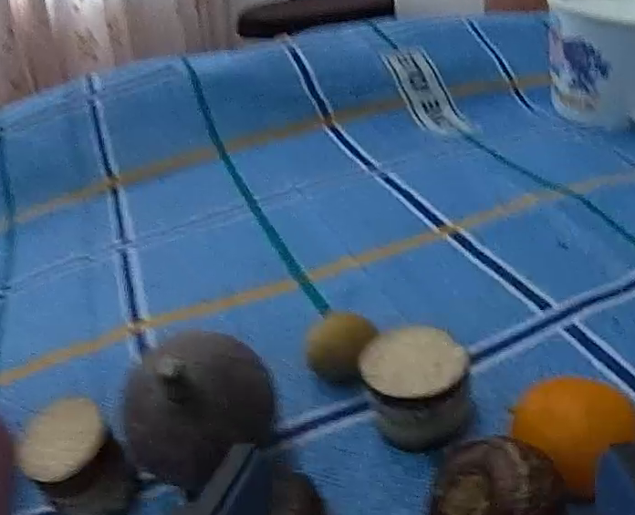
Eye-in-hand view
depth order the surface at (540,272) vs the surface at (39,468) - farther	surface at (540,272)
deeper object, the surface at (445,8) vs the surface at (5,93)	surface at (445,8)
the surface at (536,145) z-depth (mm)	347
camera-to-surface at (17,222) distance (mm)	343
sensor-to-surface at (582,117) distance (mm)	375
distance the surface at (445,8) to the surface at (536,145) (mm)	2198
